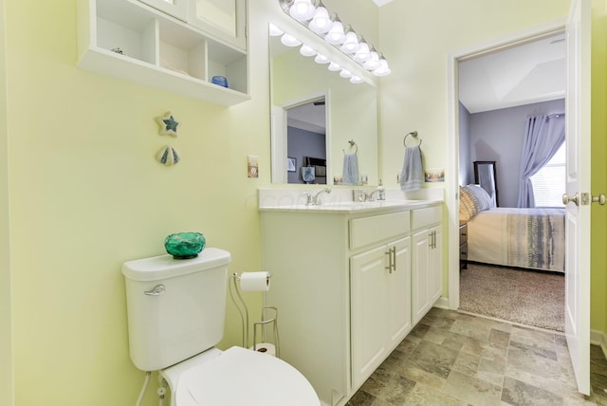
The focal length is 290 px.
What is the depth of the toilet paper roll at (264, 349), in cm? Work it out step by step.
Edges: (249, 347), (276, 354)
True size: about 13.3 cm
Size in the image = sqrt((276 - 249)^2 + (354 - 347)^2) = 28 px
Depth = focal length * true size / size in the image = 290 * 13.3 / 28 = 137.8 cm
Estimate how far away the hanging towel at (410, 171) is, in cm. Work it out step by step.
Edges: (412, 145), (412, 191)
True size: about 37.2 cm
Size in the image = 191 - 145 = 46 px
Depth = focal length * true size / size in the image = 290 * 37.2 / 46 = 234.5 cm
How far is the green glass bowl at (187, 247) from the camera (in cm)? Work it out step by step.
Edges: (164, 245), (205, 243)
True size: about 15.7 cm
Size in the image = sqrt((205 - 164)^2 + (245 - 243)^2) = 41 px
Depth = focal length * true size / size in the image = 290 * 15.7 / 41 = 111.0 cm
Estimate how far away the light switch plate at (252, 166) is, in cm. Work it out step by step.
Edges: (252, 155), (253, 178)
True size: about 11.7 cm
Size in the image = sqrt((253 - 252)^2 + (178 - 155)^2) = 23 px
Depth = focal length * true size / size in the image = 290 * 11.7 / 23 = 147.5 cm
